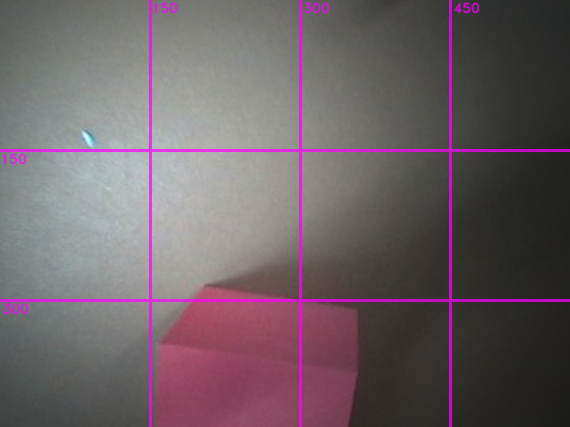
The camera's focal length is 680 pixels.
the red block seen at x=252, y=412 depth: 19.5 centimeters
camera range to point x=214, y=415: 19.6 centimeters
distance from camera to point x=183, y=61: 24.0 centimeters
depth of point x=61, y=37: 24.1 centimeters
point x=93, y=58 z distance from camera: 24.2 centimeters
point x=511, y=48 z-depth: 23.2 centimeters
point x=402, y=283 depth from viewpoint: 24.7 centimeters
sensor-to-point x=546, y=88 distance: 23.3 centimeters
